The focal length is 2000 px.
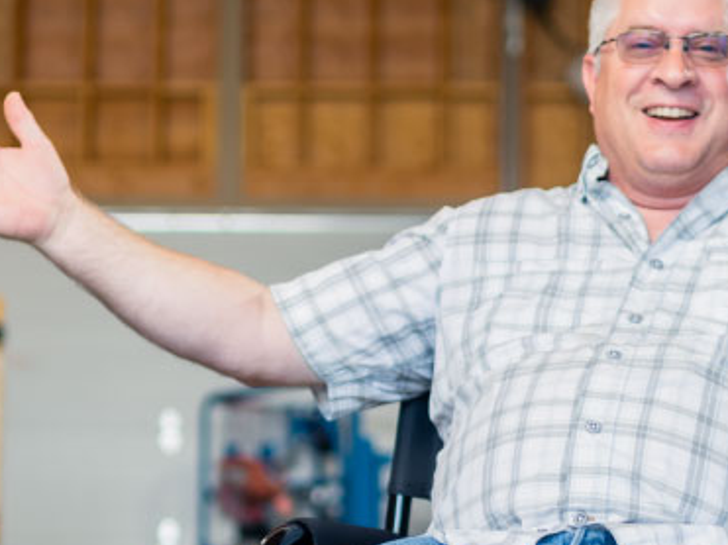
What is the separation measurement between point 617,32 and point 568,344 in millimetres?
411

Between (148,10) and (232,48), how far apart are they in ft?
1.67

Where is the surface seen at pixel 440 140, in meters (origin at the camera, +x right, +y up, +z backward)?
(0.40, 0.68, -10.39)

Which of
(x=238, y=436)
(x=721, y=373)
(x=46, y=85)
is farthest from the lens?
(x=46, y=85)

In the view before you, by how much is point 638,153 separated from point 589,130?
7.79 meters

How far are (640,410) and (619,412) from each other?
0.02 metres

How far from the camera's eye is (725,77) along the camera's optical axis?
243cm

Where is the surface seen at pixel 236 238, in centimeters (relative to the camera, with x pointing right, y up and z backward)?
(-65, 17, -1034)

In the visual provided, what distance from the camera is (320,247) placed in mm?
10317

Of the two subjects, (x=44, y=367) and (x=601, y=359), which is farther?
(x=44, y=367)

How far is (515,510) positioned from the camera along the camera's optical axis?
2196 mm

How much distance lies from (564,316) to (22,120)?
2.18ft

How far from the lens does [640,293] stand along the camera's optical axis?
233 centimetres

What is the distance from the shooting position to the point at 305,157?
34.3 feet

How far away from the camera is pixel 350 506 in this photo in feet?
25.5

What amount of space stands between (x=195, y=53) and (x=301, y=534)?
867 centimetres

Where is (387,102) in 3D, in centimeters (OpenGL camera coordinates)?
(13, 88, -1050)

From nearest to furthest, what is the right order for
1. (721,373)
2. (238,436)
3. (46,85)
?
1. (721,373)
2. (238,436)
3. (46,85)

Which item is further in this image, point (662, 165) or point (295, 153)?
point (295, 153)

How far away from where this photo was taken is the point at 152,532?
1012cm

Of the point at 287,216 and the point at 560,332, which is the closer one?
the point at 560,332

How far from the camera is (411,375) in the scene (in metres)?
2.54

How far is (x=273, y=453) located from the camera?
8.74m
